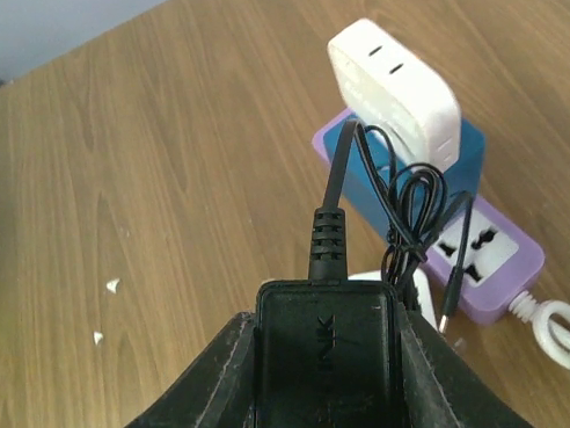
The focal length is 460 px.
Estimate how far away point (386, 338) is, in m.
0.08
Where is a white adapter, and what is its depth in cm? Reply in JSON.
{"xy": [388, 87], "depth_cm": 16.5}
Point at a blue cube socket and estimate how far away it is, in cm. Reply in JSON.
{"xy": [463, 174], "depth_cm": 21.7}
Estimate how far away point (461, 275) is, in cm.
24.0
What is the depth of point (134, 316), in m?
0.31
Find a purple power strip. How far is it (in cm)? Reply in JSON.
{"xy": [487, 298], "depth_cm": 23.2}
